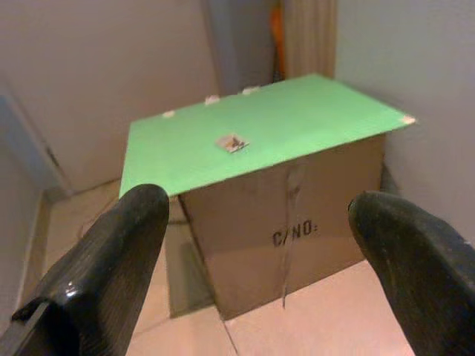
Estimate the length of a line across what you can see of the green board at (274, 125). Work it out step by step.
Physical size ≈ 61.4 cm
Edge pixels: (123, 167), (372, 98)
Size in the image = √((372 − 123)² + (167 − 98)²) = 258 px
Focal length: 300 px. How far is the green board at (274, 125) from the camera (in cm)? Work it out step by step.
Depth = focal length × physical size / size in the image = 300 × 61.4 / 258 = 71.4 cm
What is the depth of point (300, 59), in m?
1.199
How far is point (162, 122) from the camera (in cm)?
85.3
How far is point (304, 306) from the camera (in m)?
0.855
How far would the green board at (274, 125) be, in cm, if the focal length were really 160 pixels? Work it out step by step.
Depth = focal length × physical size / size in the image = 160 × 61.4 / 258 = 38.1 cm
